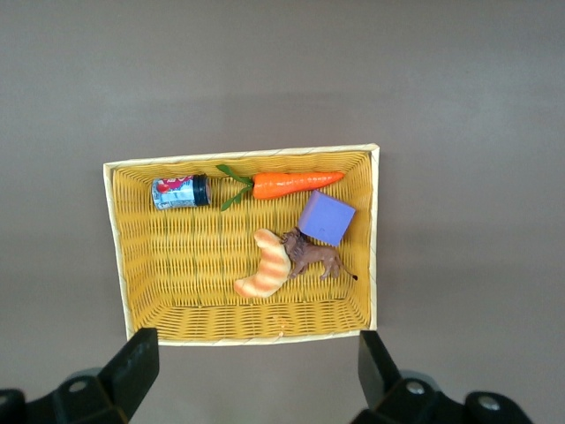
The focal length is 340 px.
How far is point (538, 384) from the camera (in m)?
0.615
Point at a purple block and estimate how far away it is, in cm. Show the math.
Location: (327, 216)
Edges: (304, 209), (346, 228)
Span in pixels = sqrt((346 - 304)^2 + (228 - 209)^2) = 46 px
Actual span: about 6.7 cm
Distance = focal length * actual span / span in pixels = 340 * 6.7 / 46 = 49.5 cm
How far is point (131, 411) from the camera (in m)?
0.125
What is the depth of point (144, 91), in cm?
52.2
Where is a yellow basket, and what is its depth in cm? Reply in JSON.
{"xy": [181, 258], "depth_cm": 56.3}
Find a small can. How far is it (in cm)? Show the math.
Location: (185, 192)
Edges: (151, 195), (209, 189)
Span in pixels = sqrt((209 - 151)^2 + (195 - 189)^2) = 58 px
Actual span: about 8.4 cm
Distance = focal length * actual span / span in pixels = 340 * 8.4 / 58 = 49.2 cm
